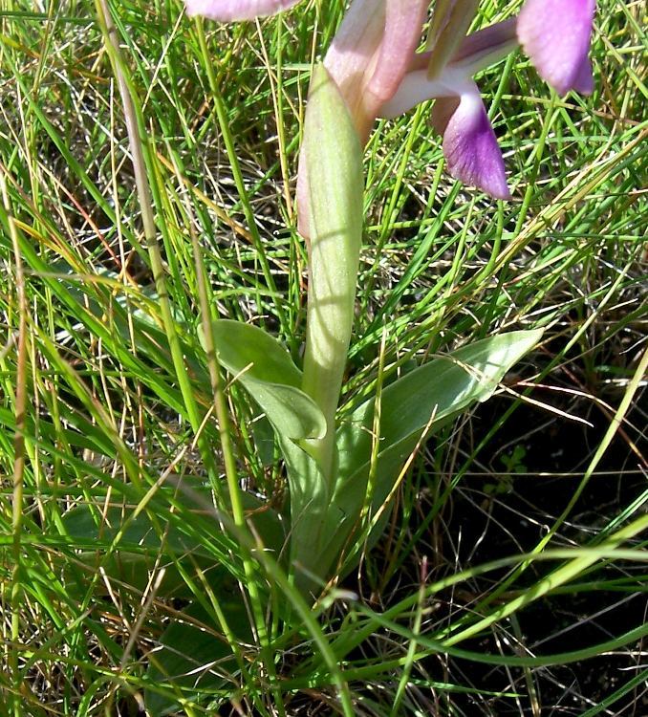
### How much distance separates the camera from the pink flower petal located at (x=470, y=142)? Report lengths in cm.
20.7cm

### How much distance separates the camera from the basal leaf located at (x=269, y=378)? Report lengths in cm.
22.4cm

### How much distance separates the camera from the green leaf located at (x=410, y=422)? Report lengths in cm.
23.1cm

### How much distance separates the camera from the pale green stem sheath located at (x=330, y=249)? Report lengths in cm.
20.5cm

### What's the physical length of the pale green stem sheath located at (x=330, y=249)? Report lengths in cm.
6.7cm

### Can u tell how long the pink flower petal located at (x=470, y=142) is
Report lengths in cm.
1.9cm

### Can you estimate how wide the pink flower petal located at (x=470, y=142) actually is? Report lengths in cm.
0.9cm

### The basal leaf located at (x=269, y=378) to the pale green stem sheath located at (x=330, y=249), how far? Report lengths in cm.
3.1cm

